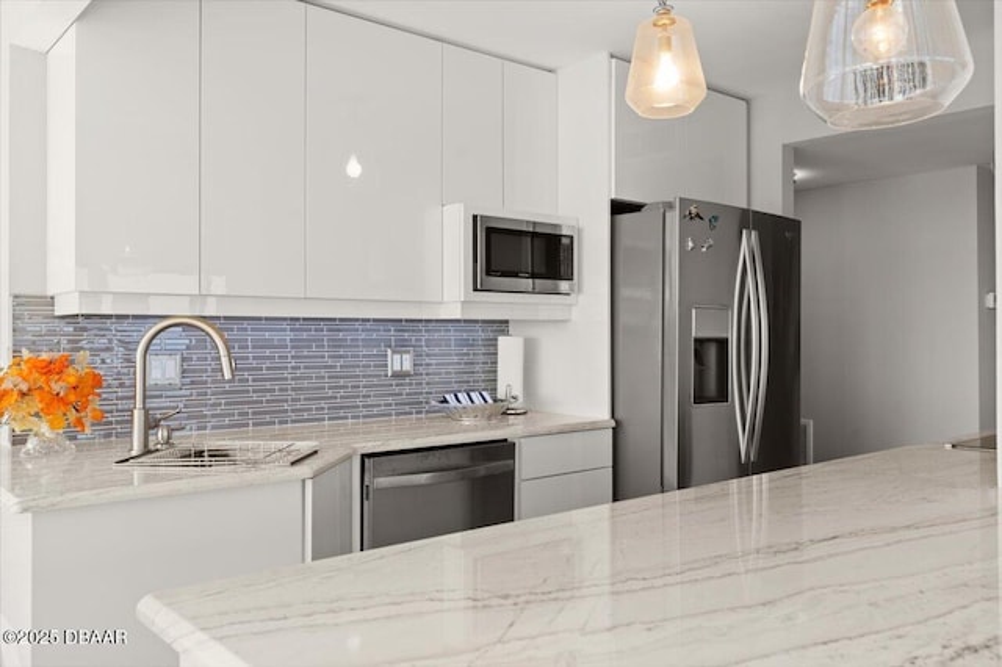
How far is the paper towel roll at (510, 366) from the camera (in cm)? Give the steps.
Edge pixels: (511, 335), (511, 405)
Real size ≈ 30.8 cm
Apparent size = 405 − 335 = 70 px
Focal length ≈ 820 px
Depth = focal length × real size / apparent size = 820 × 30.8 / 70 = 360.8 cm
